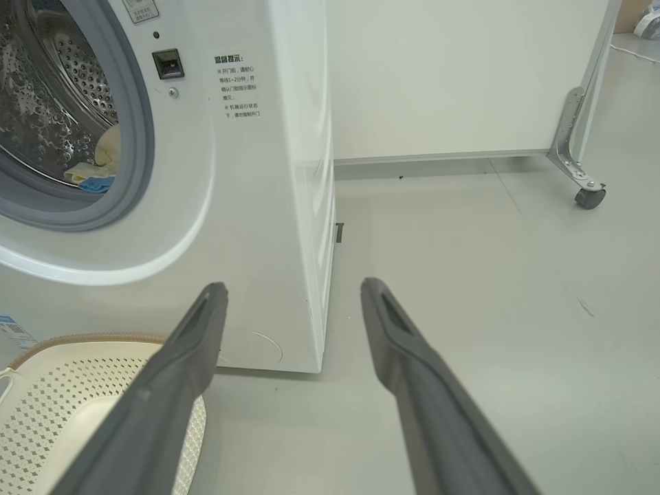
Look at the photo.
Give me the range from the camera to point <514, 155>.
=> 1.000 metres
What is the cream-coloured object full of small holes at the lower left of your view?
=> It's a plastic basket, like one used for laundry.
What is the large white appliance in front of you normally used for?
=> Washing clothes
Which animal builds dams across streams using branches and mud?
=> The beaver
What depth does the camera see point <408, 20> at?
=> 0.779 metres
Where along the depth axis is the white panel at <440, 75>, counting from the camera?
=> 0.857 metres
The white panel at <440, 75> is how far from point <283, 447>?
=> 0.868 metres
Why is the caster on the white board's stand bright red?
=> The caster on the stand isn't red; it's black.
